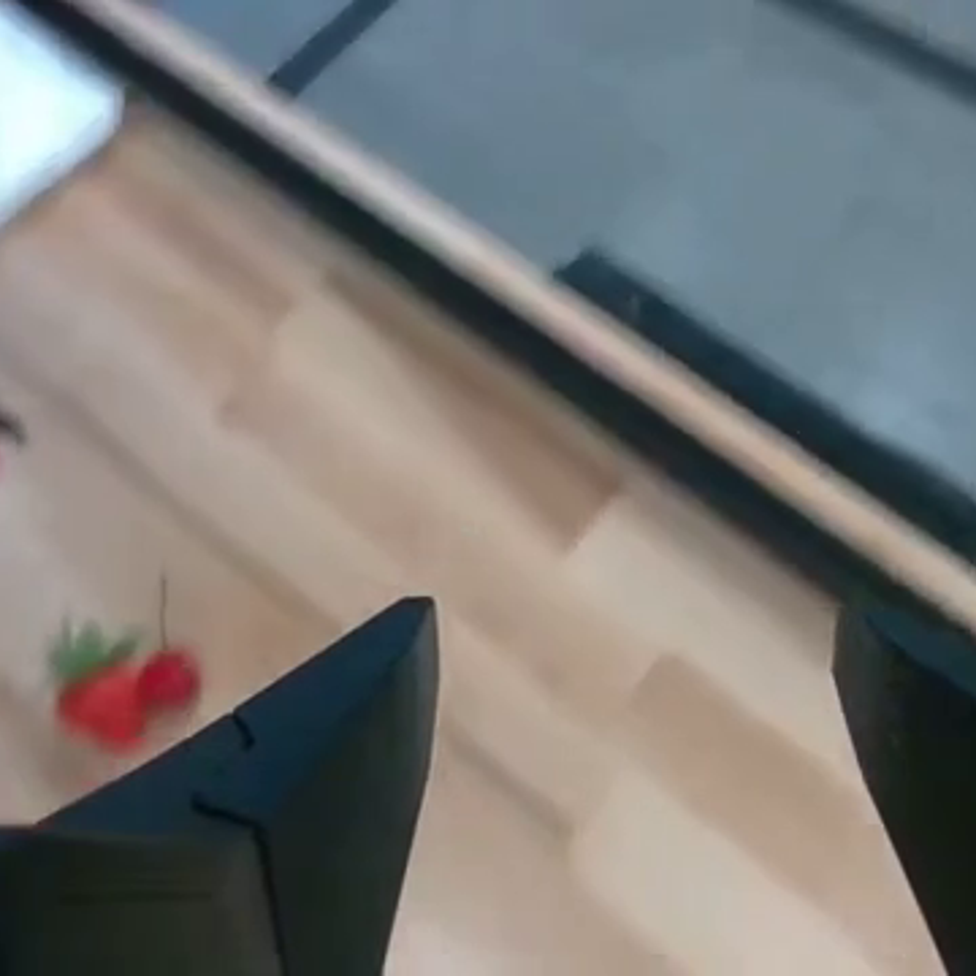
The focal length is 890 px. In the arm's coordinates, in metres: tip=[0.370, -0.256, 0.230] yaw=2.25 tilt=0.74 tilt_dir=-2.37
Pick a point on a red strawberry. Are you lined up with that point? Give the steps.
Red strawberry: pixel (101, 708)
Where the gripper would land if lowered vertically: (658, 766)
Error right in the image: about -0.201 m
Error up in the image: about 0.018 m
Image right, in the arm's axes = (cos(yaw), sin(yaw)) = (cos(2.25), sin(2.25)) = (-0.628, 0.778)
Image up, in the arm's axes = (-sin(yaw), cos(yaw)) = (-0.778, -0.628)
Move = error right * image right + error up * image up = -0.201 * (-0.628, 0.778) + 0.018 * (-0.778, -0.628) = (0.112, -0.168) m
Target = tip + move = (0.370, -0.256) + (0.112, -0.168) = (0.482, -0.424) m
Distance to move = sqrt(0.112^2 + (-0.168)^2) = 0.202 m
Lined up (within 0.02 m)? 0.202 >= 0.02, so no
